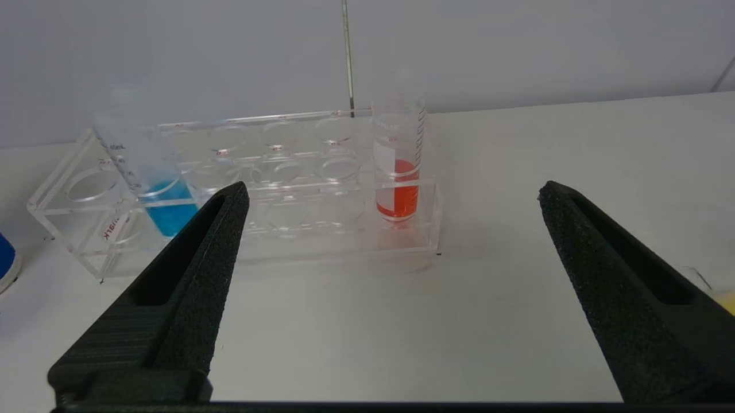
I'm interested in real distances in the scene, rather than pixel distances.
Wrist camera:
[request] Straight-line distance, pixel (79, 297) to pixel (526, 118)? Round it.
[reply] About 42 centimeters.
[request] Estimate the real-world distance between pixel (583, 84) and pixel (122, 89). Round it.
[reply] About 47 centimeters.
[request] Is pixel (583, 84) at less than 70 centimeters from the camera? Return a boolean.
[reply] True
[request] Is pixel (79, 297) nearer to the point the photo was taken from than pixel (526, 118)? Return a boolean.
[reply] True
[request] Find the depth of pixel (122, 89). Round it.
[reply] About 35 centimeters.
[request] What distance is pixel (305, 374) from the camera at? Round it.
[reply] About 23 centimeters.
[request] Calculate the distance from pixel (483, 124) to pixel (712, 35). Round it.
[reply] About 24 centimeters.
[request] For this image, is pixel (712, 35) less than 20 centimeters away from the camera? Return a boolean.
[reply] False
